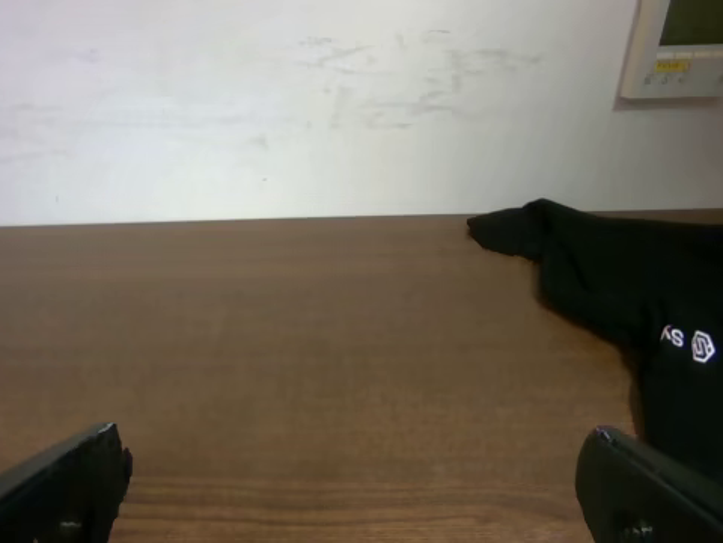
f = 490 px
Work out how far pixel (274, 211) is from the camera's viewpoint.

~61.7 centimeters

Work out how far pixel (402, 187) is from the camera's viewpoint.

~60.9 centimeters

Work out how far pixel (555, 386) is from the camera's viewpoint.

~35.2 centimeters

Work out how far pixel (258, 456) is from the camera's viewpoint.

~30.1 centimeters

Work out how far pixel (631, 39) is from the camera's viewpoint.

~53.0 centimeters

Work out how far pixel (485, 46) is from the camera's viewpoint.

~53.1 centimeters

